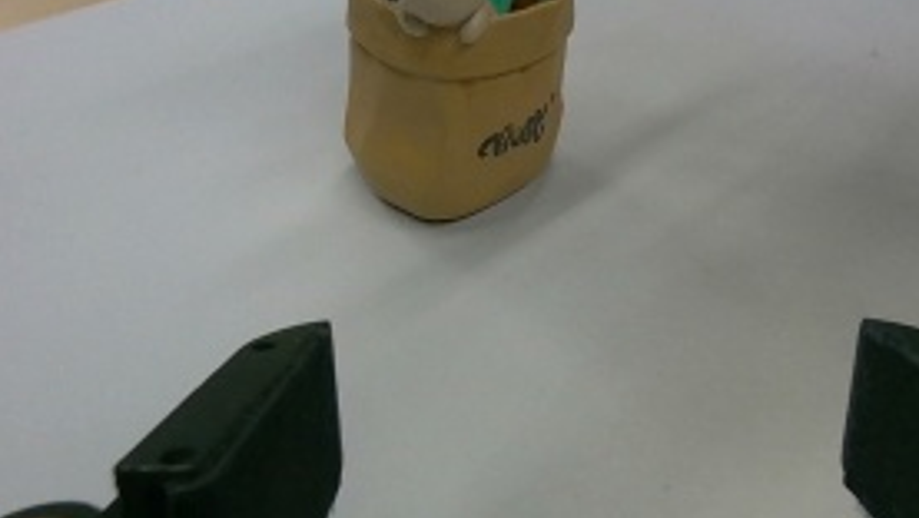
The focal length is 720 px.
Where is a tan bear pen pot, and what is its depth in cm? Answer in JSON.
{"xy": [452, 104], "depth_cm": 23.4}
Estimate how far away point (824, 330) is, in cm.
25.5
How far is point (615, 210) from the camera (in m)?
0.286
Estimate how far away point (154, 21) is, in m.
0.348
